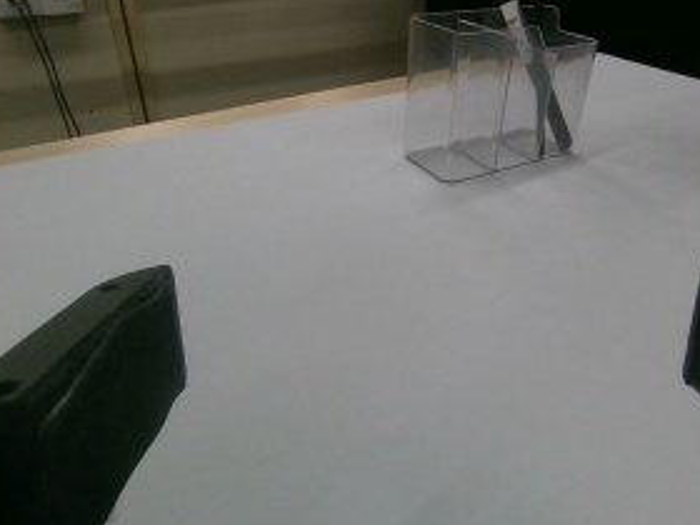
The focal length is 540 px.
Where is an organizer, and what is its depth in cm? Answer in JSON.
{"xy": [498, 78], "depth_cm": 35.0}
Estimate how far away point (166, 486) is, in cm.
18.1
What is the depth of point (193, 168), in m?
0.39
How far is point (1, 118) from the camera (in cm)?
124.2
